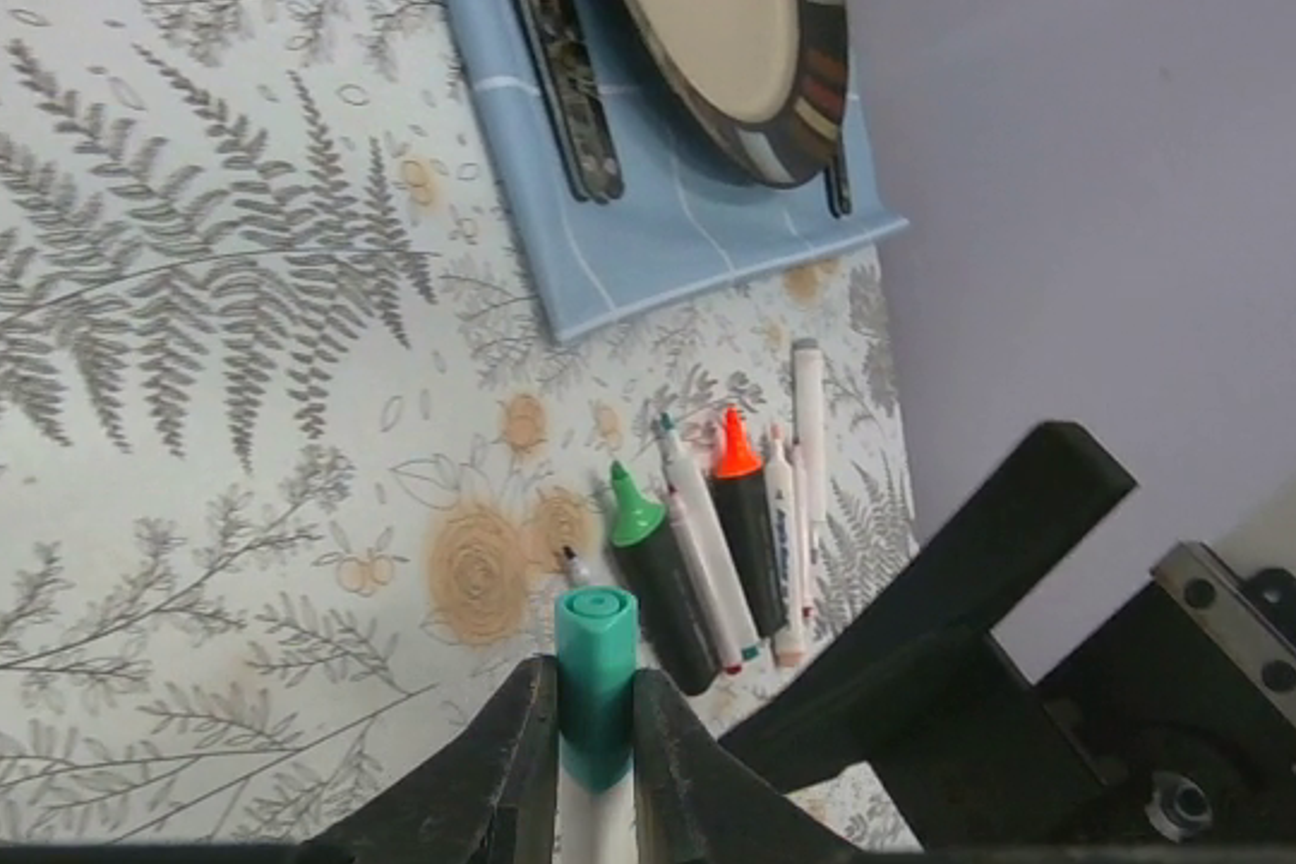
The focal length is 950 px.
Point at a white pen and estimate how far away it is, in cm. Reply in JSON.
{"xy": [726, 601], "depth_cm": 39.1}
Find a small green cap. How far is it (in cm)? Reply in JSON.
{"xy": [639, 517], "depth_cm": 33.8}
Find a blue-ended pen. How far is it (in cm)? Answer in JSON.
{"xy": [598, 615], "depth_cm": 13.2}
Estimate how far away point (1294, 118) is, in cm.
47.1
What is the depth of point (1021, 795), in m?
0.207
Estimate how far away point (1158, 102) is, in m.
0.504
